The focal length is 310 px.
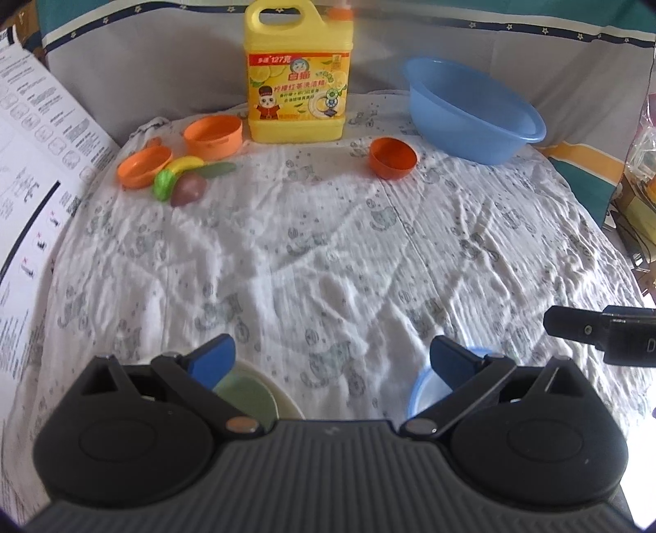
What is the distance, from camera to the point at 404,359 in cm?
24.2

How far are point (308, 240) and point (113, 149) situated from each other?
1.739 ft

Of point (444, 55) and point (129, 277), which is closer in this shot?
point (129, 277)

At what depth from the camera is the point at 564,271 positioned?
315 millimetres

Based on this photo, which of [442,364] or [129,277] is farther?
[129,277]

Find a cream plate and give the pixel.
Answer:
[283, 396]

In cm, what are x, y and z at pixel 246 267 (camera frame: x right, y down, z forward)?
(-8.3, 0.4, 29.3)

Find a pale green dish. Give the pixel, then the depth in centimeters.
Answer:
(244, 400), 20.4 centimeters

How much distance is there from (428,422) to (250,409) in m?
0.175

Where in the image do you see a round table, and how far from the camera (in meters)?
(328, 254), 0.309 meters

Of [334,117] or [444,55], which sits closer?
[334,117]

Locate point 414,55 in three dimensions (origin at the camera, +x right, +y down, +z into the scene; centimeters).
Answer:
(16.8, -41.9, 49.6)

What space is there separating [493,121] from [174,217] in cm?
60.8

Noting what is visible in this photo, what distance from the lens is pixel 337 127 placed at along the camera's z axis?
0.445 metres

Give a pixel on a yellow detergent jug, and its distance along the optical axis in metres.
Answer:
(298,78), 0.366 metres

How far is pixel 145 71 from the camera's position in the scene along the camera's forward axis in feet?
1.398

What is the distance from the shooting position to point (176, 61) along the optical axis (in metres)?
0.428

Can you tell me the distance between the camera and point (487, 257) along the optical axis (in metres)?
0.326

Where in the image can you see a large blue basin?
(472,111)

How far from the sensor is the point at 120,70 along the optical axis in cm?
40.6

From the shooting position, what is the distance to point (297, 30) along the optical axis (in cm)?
31.4

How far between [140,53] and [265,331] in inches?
22.66
